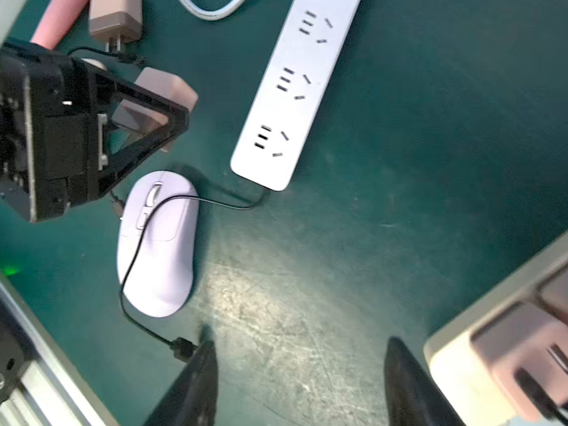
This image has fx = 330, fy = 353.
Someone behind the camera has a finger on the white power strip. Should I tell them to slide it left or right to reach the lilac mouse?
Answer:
left
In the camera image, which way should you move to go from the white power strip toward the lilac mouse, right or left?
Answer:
left
